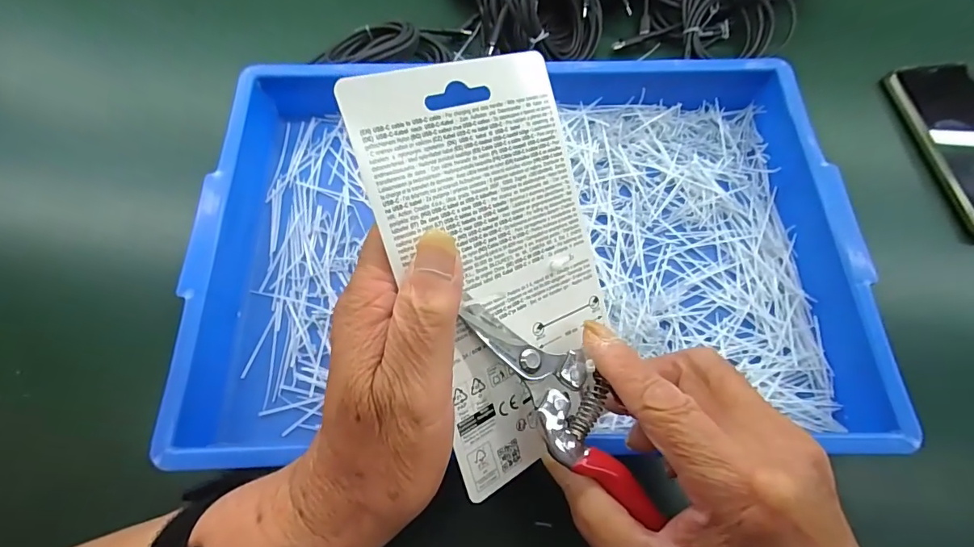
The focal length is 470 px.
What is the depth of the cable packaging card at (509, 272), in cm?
20.7
